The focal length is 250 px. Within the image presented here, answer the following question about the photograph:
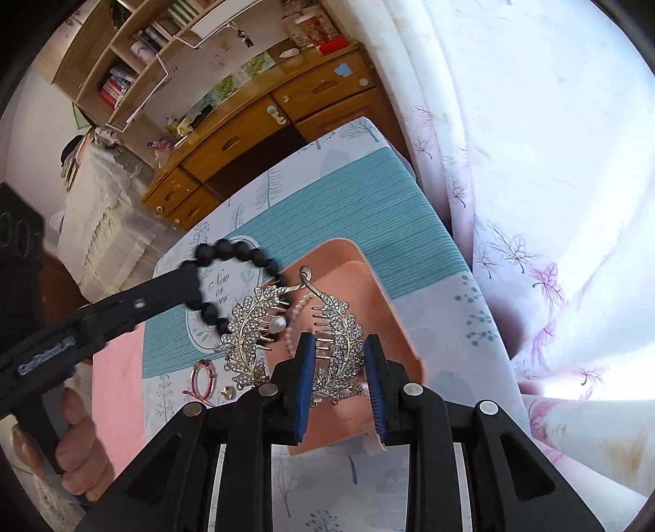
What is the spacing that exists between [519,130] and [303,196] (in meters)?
0.317

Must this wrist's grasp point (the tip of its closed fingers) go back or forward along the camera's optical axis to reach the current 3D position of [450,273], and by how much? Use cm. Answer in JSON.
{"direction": "forward", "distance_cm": 10.2}

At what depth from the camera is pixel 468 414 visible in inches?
2.62

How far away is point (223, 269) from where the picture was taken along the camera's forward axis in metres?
0.407

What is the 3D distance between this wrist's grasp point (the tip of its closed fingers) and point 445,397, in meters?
0.127

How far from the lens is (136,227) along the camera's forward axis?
1003 millimetres

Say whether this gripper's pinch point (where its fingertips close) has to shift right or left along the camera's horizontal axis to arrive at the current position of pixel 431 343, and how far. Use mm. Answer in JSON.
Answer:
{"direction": "right", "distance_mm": 84}

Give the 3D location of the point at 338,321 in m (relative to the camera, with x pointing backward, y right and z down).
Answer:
(-0.132, 0.000, 0.021)

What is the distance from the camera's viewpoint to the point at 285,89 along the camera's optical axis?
66.2 centimetres

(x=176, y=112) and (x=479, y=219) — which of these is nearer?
(x=479, y=219)

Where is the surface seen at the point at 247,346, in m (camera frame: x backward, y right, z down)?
(-0.125, -0.048, 0.035)

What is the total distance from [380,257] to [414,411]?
0.718 feet

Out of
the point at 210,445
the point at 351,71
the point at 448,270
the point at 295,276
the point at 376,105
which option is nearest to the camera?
the point at 210,445

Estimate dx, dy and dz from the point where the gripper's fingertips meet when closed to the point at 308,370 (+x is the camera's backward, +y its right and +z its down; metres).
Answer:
(0.035, -0.013, -0.002)

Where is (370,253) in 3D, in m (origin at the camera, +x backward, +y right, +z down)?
(-0.284, 0.037, -0.032)

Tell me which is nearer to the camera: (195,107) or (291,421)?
(291,421)

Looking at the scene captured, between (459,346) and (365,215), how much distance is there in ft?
0.634

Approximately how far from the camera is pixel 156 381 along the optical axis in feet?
1.311

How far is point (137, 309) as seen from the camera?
0.095 m

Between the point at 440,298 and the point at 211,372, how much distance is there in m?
0.323

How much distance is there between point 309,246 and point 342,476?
11.04 inches

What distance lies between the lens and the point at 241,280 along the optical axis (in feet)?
1.217

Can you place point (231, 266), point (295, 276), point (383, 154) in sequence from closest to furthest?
1. point (295, 276)
2. point (383, 154)
3. point (231, 266)

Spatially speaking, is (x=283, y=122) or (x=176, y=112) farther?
(x=176, y=112)

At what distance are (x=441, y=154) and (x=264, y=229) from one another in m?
0.383

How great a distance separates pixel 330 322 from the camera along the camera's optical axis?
5.21 inches

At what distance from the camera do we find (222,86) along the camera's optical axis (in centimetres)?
96.8
